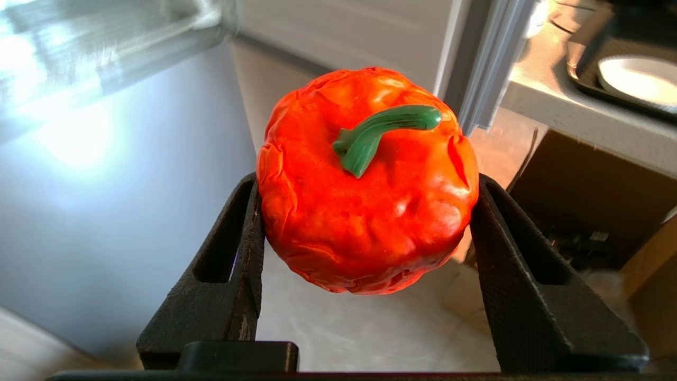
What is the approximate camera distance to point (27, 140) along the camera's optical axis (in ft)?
1.79

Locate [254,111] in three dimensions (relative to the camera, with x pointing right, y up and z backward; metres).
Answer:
(-0.224, 0.209, -0.893)

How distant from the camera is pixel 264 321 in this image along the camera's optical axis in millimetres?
1080

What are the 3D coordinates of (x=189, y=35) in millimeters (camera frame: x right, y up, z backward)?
(-247, 256, -556)

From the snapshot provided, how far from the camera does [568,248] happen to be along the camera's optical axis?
1.08 meters

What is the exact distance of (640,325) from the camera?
2.823 feet

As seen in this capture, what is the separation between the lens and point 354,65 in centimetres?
45.4

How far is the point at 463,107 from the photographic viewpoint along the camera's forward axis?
1.281 ft

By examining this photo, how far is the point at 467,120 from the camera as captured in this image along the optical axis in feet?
1.34

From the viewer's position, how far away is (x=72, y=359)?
89.1cm
